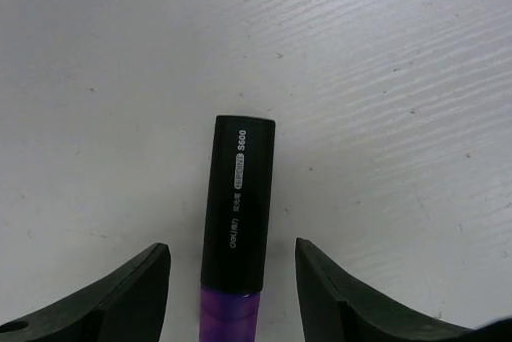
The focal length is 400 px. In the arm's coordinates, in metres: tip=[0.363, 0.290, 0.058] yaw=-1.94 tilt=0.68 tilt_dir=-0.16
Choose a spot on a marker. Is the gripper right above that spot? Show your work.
Marker: pixel (236, 230)
Going straight down, the gripper lands at: (239, 238)
Offset right in the picture ≈ -0.001 m
Offset up in the picture ≈ 0.003 m
Picture right, in the arm's axes = (cos(yaw), sin(yaw)) = (cos(-1.94), sin(-1.94)) = (-0.361, -0.933)
Picture up, in the arm's axes = (-sin(yaw), cos(yaw)) = (0.933, -0.361)
Move = offset right · picture right + offset up · picture up = -0.001 · (-0.361, -0.933) + 0.003 · (0.933, -0.361) = (0.003, 0.000) m
Target = tip + move = (0.363, 0.290) + (0.003, 0.000) = (0.366, 0.290) m
Length of the move = √(0.003² + 0.000²) = 0.003 m
Lined up (within 0.02 m)? 0.003 < 0.02, so yes
